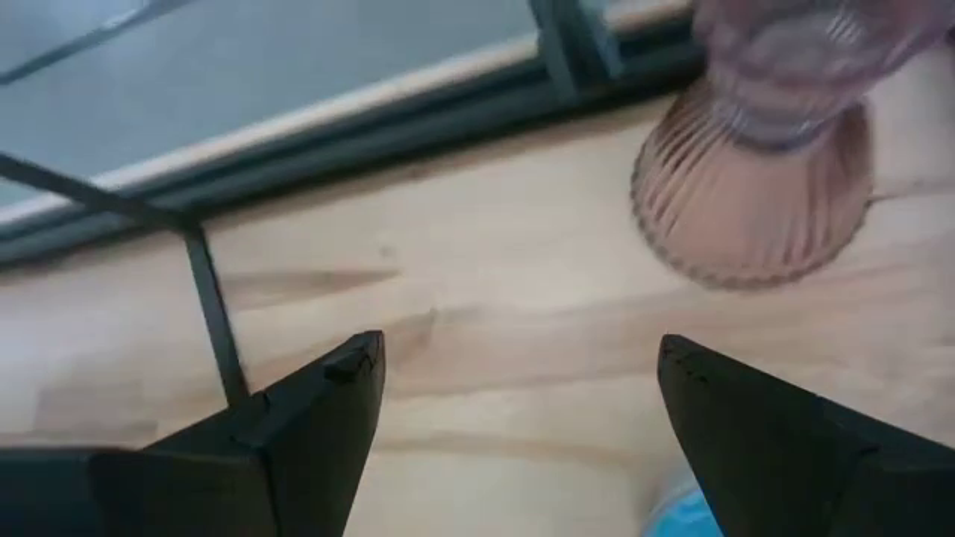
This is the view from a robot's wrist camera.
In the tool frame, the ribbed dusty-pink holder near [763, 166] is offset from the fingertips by three inches to the right, one inch up and three inches forward.
